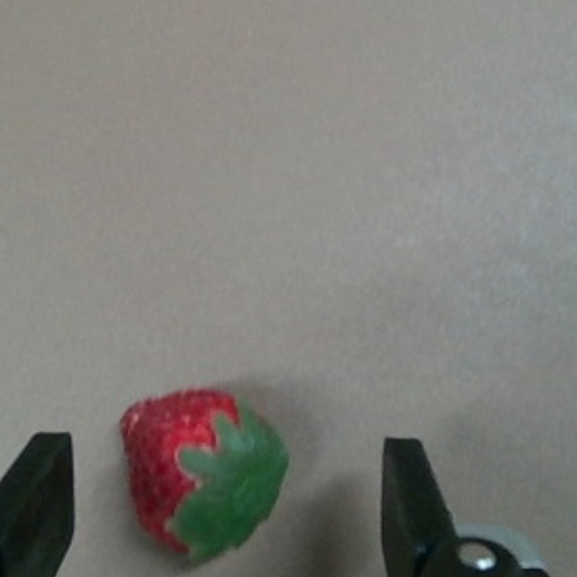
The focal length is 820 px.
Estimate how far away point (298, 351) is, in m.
0.186
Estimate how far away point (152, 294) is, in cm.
19.0
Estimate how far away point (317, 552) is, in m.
0.174
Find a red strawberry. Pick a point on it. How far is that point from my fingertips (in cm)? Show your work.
Where the fingertips would meet: at (226, 505), depth ≈ 16.4 cm
Red strawberry: at (208, 460), depth ≈ 15.1 cm
Forward = object depth − fingertip depth = 15.1 − 16.4 = -1.3 cm
Right of the fingertips ≈ -0.2 cm
Down from the fingertips ≈ -1.4 cm
Distance = √(forward² + right² + down²) = √((-1.3)² + (-0.2)² + (-1.4)²) = 1.9 cm
